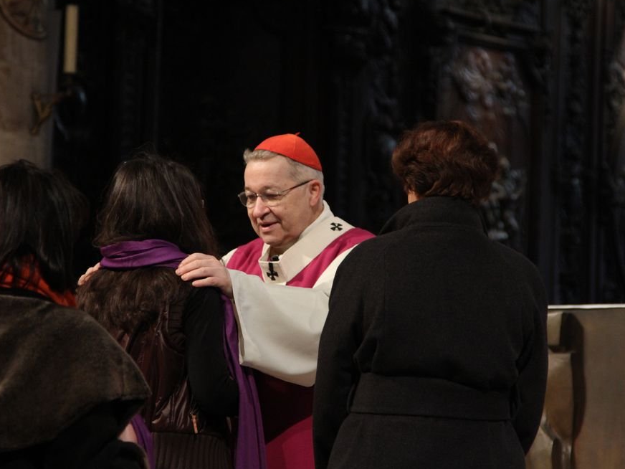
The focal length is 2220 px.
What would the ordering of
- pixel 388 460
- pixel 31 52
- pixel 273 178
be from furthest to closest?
pixel 31 52
pixel 273 178
pixel 388 460

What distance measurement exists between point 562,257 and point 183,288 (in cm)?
1334

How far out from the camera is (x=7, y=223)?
3.80 meters

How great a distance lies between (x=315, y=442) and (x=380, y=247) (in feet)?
1.67

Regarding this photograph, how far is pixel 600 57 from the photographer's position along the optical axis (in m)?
18.6

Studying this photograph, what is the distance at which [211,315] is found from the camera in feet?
16.6

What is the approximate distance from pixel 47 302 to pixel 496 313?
4.48ft

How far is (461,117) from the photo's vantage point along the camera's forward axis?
53.9ft

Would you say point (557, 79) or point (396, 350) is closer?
point (396, 350)

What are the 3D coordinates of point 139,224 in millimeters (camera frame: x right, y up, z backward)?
(-400, 24, -5118)

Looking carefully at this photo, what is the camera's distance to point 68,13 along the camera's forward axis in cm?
910

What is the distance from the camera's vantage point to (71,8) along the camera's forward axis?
9.12 m

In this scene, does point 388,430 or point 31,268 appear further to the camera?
point 388,430

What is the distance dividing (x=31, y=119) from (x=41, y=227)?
521 centimetres

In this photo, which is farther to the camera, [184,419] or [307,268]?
[307,268]

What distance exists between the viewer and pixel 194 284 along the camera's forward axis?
5.06m

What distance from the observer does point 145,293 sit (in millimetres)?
5001

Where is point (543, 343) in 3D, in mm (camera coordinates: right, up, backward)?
(526, -247, -5048)

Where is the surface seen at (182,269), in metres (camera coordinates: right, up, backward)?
(-0.29, -0.08, -5.02)

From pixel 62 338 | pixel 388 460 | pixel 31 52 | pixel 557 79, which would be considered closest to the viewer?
pixel 62 338

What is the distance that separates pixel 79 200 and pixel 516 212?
44.2 feet

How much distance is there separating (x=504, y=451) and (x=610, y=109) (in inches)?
562

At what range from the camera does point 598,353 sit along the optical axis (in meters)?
7.19
